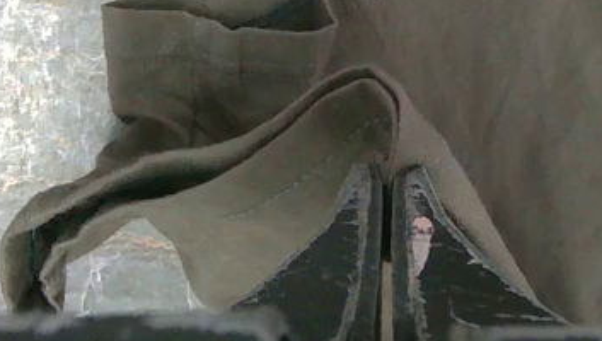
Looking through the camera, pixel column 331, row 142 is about 0.195 m away.
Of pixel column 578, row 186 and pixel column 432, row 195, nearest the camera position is pixel column 432, row 195.
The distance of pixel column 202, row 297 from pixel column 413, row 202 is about 0.149 m.
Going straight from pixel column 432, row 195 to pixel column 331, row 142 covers 0.072 m.
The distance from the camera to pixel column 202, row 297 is 0.256 m.
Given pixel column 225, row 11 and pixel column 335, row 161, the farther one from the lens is pixel column 225, row 11.
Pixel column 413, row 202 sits 0.121 m from the camera.
